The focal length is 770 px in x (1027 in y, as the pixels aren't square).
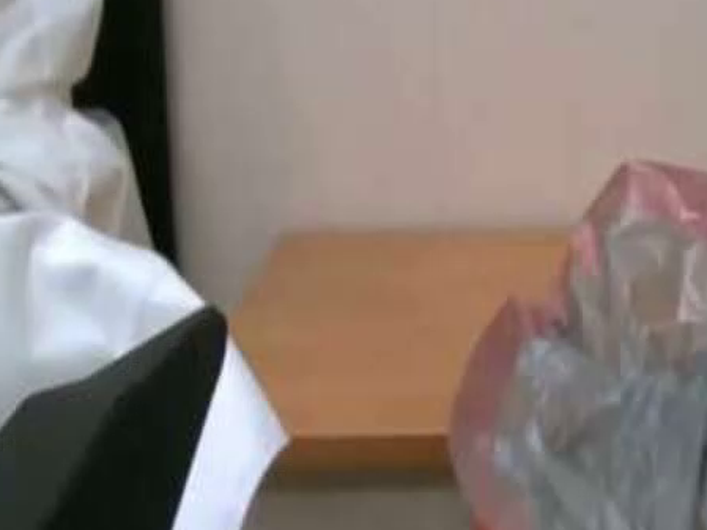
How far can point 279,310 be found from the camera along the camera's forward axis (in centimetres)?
53.5

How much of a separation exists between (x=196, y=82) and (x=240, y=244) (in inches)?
4.37

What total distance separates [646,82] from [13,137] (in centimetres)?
48.5

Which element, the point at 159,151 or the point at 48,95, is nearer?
the point at 48,95

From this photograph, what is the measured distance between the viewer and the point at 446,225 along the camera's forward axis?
2.277 feet

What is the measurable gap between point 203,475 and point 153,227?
1.873 feet

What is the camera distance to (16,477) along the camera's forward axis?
9.0 cm

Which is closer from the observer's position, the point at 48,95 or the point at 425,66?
the point at 48,95

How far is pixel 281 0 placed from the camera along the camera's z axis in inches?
26.56

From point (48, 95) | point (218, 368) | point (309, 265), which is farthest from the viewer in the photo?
point (309, 265)

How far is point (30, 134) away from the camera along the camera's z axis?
482 mm

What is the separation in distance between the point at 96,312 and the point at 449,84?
536 mm

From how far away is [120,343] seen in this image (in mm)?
169

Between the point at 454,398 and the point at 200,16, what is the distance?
396 mm

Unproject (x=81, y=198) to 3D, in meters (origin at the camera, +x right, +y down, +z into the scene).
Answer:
(-0.153, -0.028, 0.473)

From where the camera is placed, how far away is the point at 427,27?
666 mm

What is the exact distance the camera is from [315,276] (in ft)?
1.94

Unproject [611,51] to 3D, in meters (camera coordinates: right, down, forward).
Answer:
(0.224, -0.139, 0.651)

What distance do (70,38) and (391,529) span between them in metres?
0.33

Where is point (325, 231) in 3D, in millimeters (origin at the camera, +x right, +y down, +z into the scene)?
(-22, -21, 699)

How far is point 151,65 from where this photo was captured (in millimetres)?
677

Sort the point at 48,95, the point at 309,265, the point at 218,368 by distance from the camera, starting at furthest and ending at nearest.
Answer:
1. the point at 309,265
2. the point at 48,95
3. the point at 218,368

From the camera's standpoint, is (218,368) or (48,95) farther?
(48,95)
